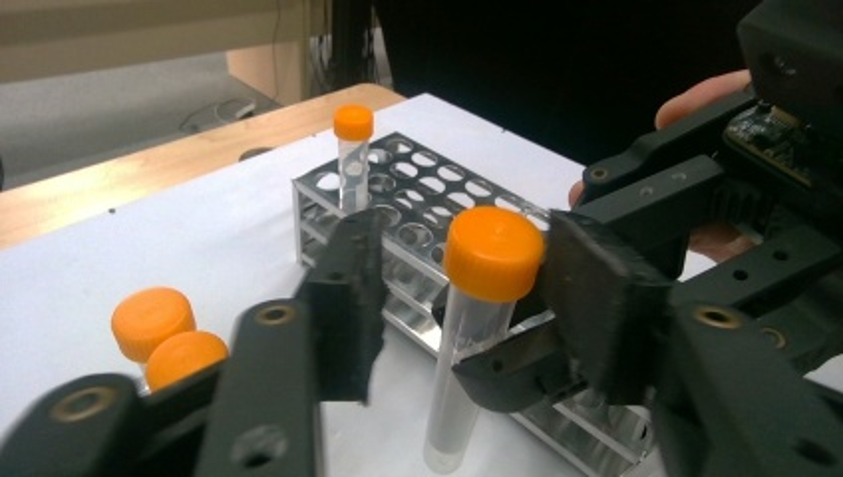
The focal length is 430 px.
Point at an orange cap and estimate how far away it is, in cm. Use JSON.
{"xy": [496, 243], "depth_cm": 9.2}
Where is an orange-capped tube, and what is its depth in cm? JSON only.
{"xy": [191, 350], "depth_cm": 11.9}
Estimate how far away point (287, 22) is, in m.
1.63
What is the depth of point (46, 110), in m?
1.71
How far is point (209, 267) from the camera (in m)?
0.30
